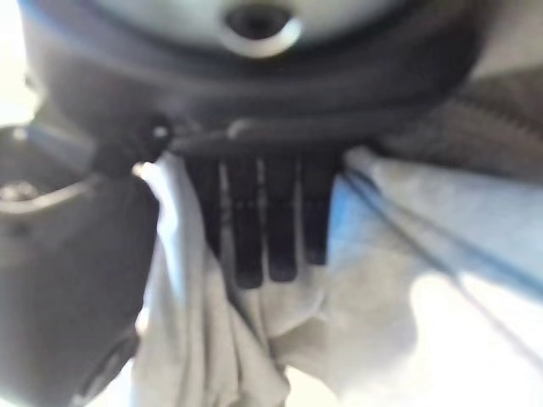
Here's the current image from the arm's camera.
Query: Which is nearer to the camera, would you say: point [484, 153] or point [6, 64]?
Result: point [484, 153]
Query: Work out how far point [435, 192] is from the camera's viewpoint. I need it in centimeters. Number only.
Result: 6.3
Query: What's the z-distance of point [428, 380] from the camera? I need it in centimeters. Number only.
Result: 6.7
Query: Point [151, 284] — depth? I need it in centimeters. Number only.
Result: 7.1
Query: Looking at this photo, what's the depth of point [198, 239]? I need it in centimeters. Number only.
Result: 7.8
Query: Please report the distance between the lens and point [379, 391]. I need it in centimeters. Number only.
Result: 8.1
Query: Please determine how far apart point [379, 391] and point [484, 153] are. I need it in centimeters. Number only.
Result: 7.5
